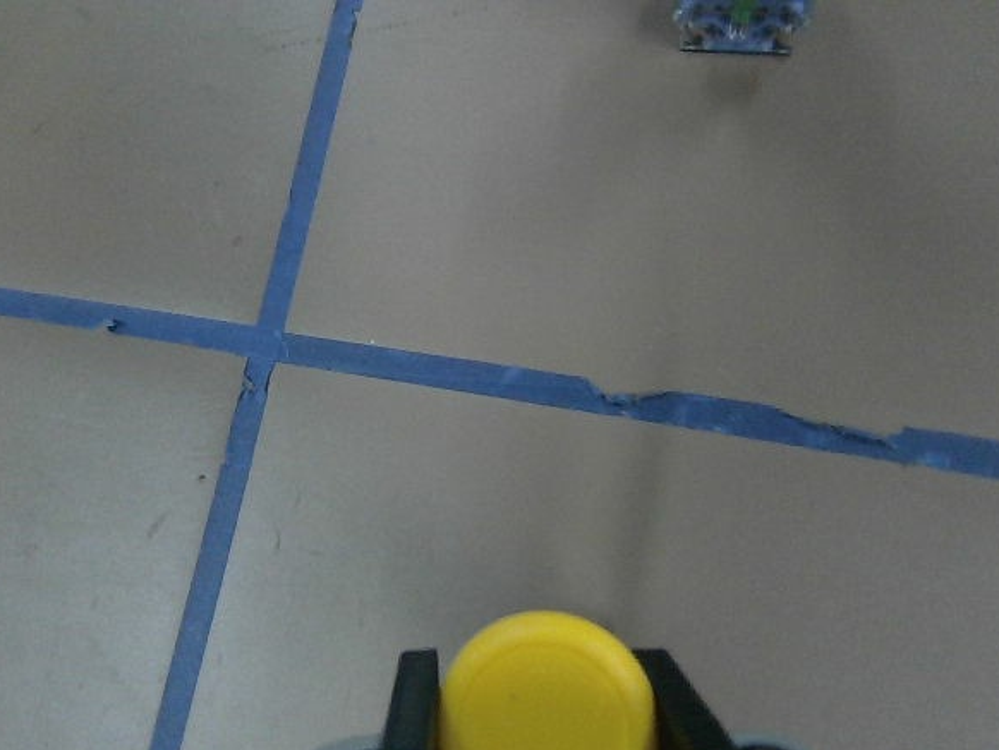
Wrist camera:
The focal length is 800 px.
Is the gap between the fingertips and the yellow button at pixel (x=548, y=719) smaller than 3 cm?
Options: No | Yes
Yes
